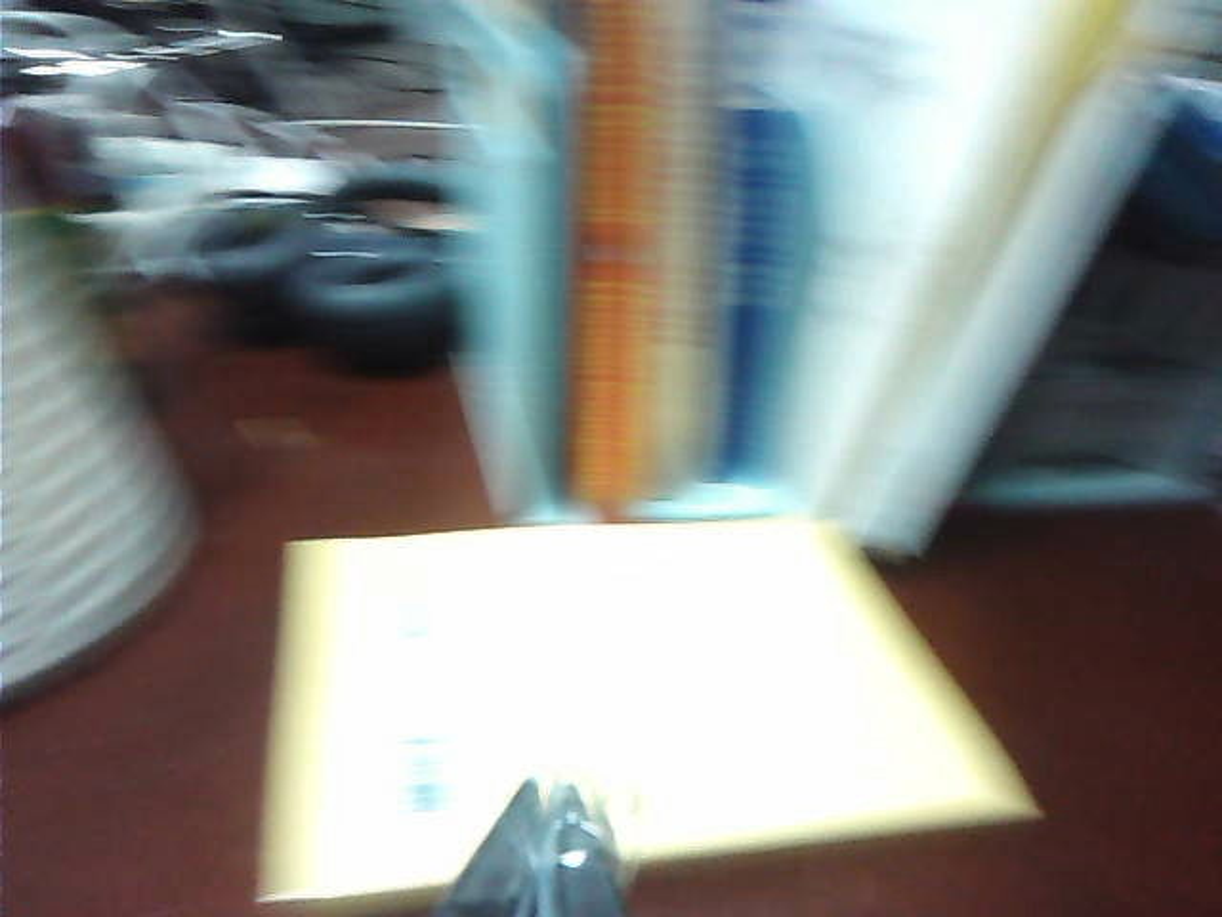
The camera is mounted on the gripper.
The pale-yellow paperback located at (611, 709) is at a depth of 25.5 cm.
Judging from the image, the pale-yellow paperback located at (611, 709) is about 20.9 cm long.
